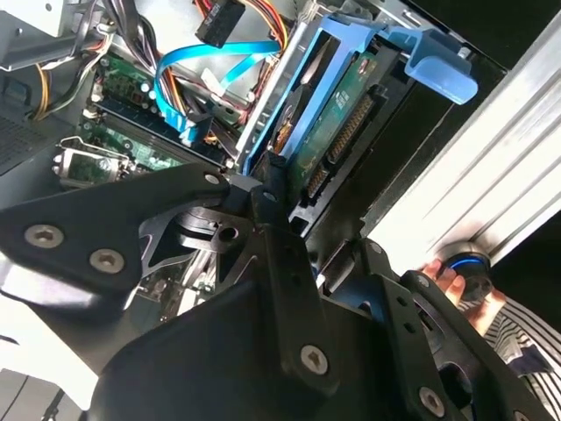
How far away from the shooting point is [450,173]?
0.401 meters

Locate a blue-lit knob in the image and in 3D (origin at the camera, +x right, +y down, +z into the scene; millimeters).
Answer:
(473, 267), at (244, 74, 433)

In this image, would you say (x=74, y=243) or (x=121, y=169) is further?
(x=121, y=169)

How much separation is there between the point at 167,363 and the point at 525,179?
464 millimetres

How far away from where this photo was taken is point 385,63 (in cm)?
10.8

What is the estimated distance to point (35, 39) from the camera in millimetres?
228

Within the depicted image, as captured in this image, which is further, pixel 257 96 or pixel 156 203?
pixel 257 96

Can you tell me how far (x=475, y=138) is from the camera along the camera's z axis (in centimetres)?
37.8

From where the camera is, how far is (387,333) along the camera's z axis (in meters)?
0.080

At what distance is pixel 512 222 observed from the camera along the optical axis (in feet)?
1.425

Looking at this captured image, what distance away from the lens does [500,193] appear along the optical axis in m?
0.413

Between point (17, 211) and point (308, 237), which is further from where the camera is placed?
point (308, 237)

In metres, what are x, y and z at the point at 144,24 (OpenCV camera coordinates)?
(-0.102, -0.140, 0.261)

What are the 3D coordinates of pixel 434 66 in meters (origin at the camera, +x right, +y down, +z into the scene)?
(0.043, -0.039, 0.095)

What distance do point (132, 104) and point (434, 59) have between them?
0.321 meters

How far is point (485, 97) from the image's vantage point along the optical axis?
18.4 centimetres

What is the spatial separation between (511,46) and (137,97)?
0.305 meters

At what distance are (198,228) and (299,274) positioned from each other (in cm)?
3.8
